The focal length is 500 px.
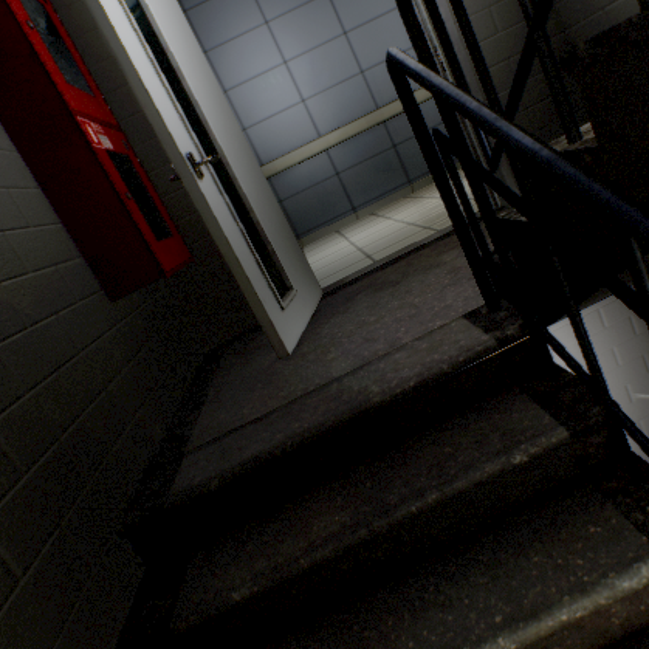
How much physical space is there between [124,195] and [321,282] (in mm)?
1732

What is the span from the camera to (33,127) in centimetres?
212

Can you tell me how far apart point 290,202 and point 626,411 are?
4384 millimetres

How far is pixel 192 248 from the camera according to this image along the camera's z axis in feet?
10.5

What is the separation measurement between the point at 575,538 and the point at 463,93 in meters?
1.12

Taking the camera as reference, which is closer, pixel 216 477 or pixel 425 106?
pixel 216 477

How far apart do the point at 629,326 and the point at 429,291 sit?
216 centimetres

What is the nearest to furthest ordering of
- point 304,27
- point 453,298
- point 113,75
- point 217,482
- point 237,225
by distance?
point 217,482
point 453,298
point 237,225
point 113,75
point 304,27

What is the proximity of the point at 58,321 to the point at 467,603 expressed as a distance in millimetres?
1606

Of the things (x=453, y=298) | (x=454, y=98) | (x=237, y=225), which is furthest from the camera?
(x=237, y=225)

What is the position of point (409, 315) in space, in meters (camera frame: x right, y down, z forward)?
(0.38, -0.05, 2.15)

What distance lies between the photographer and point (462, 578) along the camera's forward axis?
1285 millimetres

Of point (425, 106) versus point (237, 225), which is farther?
point (425, 106)

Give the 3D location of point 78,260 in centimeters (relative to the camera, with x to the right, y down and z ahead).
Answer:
(-107, -29, 221)

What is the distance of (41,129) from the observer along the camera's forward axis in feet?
6.97

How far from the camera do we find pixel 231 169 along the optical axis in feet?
8.45

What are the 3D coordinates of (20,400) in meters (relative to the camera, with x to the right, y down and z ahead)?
(-0.87, 0.21, 1.49)

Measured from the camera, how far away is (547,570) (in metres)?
1.19

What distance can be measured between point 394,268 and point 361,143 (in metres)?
3.70

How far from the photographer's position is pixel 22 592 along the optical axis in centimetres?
122

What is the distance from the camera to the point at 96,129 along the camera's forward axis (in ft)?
7.60

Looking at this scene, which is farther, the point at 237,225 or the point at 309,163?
the point at 309,163

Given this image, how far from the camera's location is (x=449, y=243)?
297 cm
